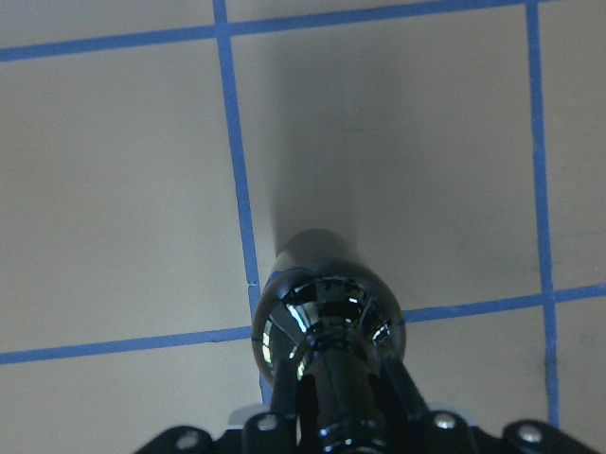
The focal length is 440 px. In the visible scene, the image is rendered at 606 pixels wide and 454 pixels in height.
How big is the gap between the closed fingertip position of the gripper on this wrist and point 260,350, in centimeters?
4.6

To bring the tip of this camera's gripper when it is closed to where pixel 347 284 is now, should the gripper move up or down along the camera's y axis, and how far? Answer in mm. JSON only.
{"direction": "up", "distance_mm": 33}

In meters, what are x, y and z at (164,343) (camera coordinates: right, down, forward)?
(-0.117, 0.097, 0.360)

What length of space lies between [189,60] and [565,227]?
32.9 cm

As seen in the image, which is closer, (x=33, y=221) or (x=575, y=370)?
(x=33, y=221)

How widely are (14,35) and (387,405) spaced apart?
0.372 meters

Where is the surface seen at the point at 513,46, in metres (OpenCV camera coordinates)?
(0.161, -0.141, 0.342)

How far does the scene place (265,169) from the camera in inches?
13.65

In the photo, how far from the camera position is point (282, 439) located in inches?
4.21

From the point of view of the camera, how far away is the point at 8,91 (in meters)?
0.335

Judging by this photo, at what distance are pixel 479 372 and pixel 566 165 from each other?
0.185 meters

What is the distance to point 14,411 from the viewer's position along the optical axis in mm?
362

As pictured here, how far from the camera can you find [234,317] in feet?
1.178

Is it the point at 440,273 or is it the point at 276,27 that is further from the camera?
the point at 440,273

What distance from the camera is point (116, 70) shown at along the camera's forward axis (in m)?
0.335

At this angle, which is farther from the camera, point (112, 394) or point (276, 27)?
point (112, 394)

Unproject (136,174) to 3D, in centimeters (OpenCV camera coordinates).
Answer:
(-13.4, -4.1, 34.4)

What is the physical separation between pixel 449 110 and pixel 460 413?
0.828 ft

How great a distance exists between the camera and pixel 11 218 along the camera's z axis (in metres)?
0.345

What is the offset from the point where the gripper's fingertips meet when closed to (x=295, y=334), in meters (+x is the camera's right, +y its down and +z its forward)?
(-0.016, -0.015, 0.017)

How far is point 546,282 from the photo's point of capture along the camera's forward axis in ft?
1.191

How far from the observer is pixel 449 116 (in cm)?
34.6

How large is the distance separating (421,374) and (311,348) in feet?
0.784

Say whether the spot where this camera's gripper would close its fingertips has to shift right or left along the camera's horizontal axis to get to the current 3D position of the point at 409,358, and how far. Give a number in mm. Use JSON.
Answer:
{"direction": "right", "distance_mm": 74}

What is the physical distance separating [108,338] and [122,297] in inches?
1.44
